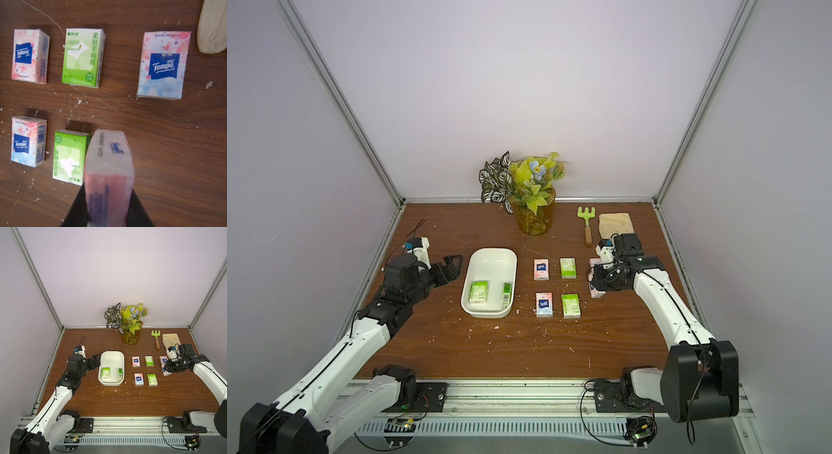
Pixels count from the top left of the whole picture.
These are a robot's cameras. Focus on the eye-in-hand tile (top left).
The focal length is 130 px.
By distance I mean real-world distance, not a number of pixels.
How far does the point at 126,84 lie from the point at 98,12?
0.380ft

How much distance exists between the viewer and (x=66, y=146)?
187 millimetres

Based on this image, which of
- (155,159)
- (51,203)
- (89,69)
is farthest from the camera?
(51,203)

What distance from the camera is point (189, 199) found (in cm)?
19.4

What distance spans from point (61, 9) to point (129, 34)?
126mm

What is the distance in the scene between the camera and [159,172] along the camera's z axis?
198 millimetres

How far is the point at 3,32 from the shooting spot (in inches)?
8.86

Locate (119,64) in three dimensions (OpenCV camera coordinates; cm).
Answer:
(0.8, -7.0, 20.0)

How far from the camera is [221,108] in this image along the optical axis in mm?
185

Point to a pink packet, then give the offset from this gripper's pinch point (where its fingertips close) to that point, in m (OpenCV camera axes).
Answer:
(109, 157), offset (0.003, -0.028, -0.022)

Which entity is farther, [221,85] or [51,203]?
[51,203]

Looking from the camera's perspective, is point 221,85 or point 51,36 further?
point 51,36

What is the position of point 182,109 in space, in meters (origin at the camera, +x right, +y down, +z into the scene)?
(0.095, -0.004, 0.191)

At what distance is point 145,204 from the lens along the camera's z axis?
7.96 inches

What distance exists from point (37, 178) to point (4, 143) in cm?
9.7

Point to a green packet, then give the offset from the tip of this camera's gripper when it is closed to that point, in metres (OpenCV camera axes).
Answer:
(70,157), offset (-0.060, 0.011, 0.092)

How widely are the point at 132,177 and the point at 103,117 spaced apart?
5.80 inches

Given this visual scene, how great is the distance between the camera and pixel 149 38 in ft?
0.544

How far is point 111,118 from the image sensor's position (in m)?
0.205
